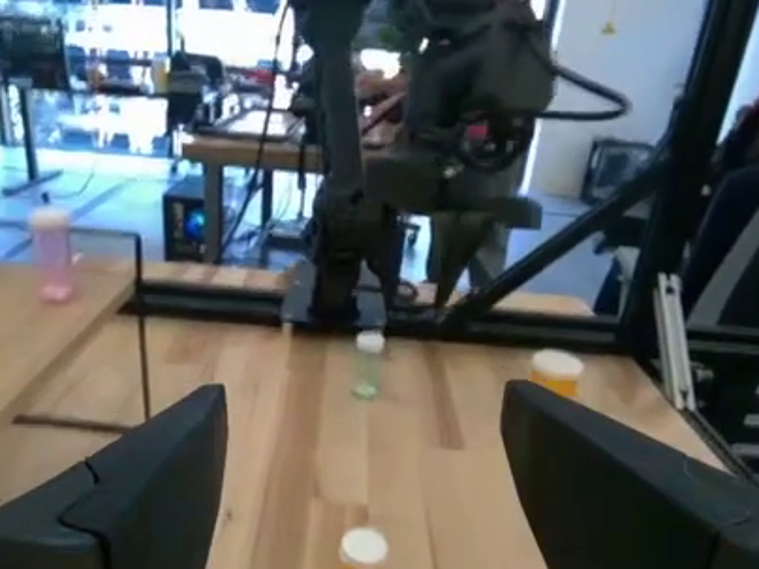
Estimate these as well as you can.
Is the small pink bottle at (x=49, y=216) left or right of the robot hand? left
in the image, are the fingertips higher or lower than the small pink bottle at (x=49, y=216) lower
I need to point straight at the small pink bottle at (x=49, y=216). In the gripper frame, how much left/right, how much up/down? left: 18.3 centimeters, then down: 2.8 centimeters
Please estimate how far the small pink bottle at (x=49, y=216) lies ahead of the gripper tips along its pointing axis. ~30.3 centimeters
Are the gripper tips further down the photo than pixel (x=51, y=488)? no
